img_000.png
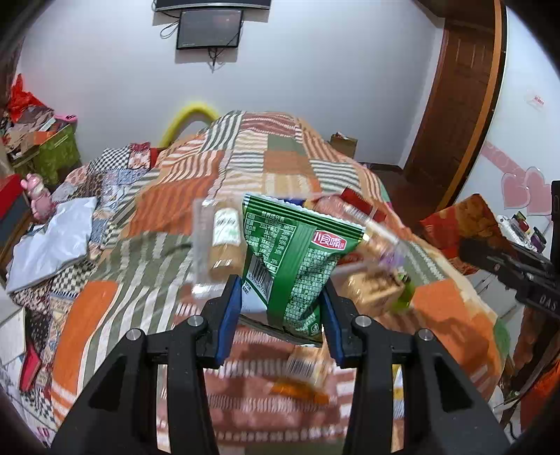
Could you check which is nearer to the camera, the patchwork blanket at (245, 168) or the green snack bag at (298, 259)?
The green snack bag.
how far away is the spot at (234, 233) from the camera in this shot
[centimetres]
About 20.4 cm.
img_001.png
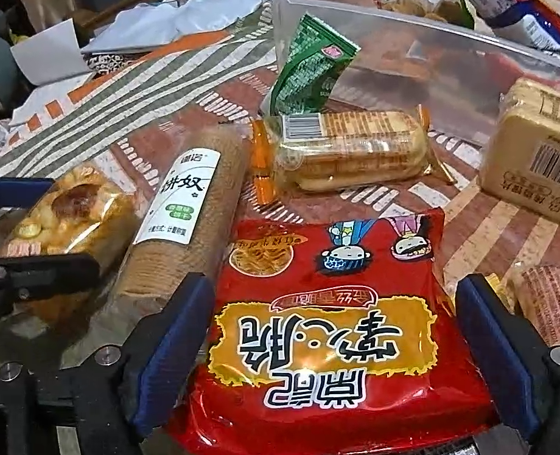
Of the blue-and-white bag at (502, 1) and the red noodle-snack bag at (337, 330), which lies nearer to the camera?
The red noodle-snack bag.
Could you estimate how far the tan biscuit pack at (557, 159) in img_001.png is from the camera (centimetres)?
About 13.9 cm.
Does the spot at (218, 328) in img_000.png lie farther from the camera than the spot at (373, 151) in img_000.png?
No.
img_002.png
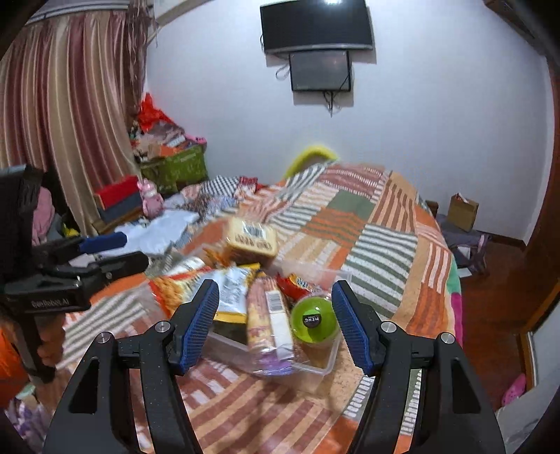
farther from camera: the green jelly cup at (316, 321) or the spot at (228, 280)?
The spot at (228, 280).
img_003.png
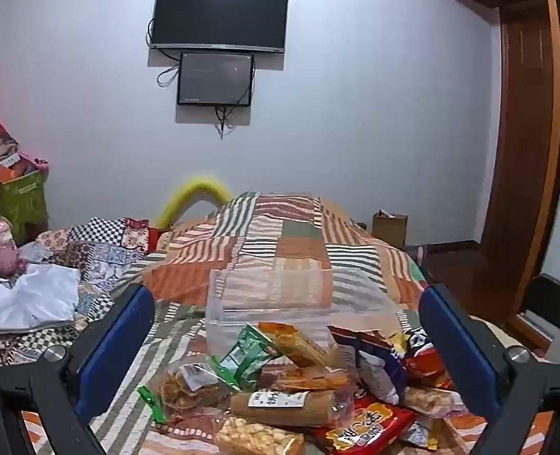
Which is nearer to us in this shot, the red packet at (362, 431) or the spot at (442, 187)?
The red packet at (362, 431).
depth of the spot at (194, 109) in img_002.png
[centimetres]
About 158.0 cm.
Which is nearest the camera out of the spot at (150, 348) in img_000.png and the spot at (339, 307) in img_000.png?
The spot at (150, 348) in img_000.png.
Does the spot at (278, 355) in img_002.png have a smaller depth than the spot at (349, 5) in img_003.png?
Yes.
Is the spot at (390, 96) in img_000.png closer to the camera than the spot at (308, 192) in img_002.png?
No.
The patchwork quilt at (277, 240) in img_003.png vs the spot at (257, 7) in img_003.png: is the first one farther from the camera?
No.
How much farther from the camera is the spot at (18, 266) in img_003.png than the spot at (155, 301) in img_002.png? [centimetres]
55.2 cm.
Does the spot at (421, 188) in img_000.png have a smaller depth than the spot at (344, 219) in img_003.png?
No.
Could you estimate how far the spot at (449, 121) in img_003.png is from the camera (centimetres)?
About 190.5 cm.
